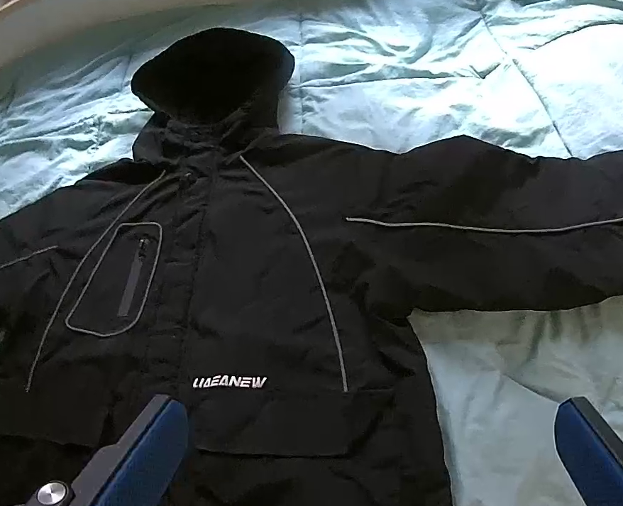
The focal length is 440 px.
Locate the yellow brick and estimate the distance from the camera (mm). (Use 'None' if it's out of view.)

None

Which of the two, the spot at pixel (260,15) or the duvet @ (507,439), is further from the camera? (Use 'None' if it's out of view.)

the spot at pixel (260,15)

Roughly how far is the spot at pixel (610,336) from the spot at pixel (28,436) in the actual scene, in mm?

approx. 663 millimeters

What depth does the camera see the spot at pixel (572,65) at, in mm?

approx. 536 millimeters

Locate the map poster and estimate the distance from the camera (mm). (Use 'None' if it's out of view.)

None

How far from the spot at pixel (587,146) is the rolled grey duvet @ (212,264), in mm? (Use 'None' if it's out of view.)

None

